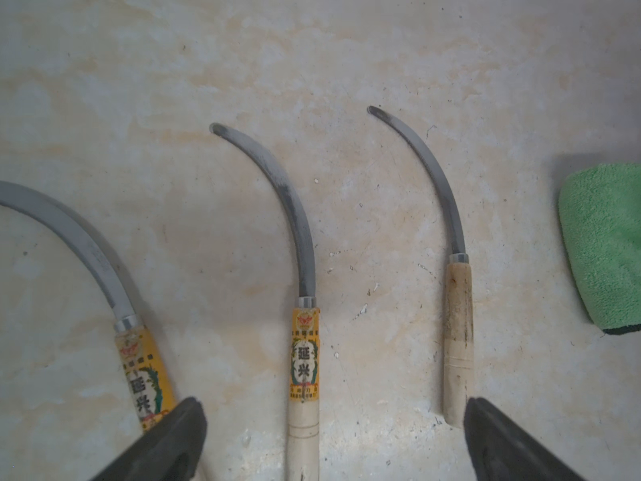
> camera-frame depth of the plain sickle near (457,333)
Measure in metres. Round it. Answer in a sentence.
That's 0.22 m.
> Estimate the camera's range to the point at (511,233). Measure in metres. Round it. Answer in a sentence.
Its depth is about 0.27 m.
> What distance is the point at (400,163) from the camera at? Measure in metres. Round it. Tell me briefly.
Looks like 0.26 m.
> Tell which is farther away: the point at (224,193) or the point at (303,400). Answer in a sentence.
The point at (224,193) is the farther one.
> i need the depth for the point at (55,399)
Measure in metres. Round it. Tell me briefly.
About 0.17 m from the camera.
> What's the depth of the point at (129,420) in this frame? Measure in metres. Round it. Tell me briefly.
0.18 m.
